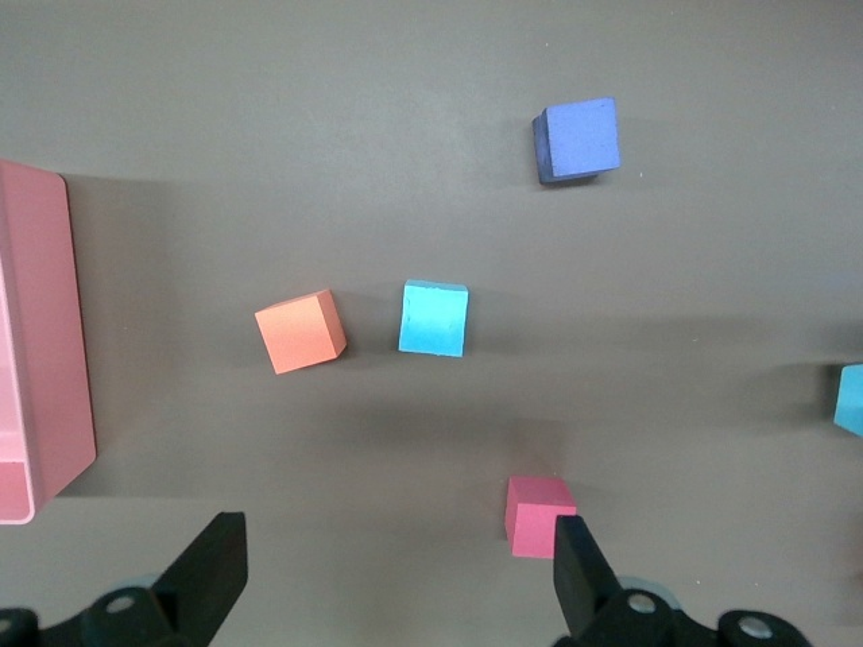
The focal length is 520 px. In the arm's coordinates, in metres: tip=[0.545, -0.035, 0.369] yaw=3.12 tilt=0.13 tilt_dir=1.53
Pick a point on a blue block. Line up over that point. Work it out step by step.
Blue block: pixel (436, 306)
Where the gripper would land: (425, 322)
Gap right in the picture: about 0.010 m
Gap up in the picture: about 0.015 m
Picture right, in the arm's axes = (cos(yaw), sin(yaw)) = (cos(3.12), sin(3.12)) = (-1.000, 0.022)
Picture up, in the arm's axes = (-sin(yaw), cos(yaw)) = (-0.022, -1.000)
Move = gap right * picture right + gap up * picture up = 0.010 * (-1.000, 0.022) + 0.015 * (-0.022, -1.000) = (-0.010, -0.015) m
New position = tip + move = (0.545, -0.035) + (-0.010, -0.015) = (0.535, -0.050) m
Distance to move = sqrt((-0.010)^2 + (-0.015)^2) = 0.018 m
Lined up before the move (within 0.02 m)? 0.018 < 0.02, so yes
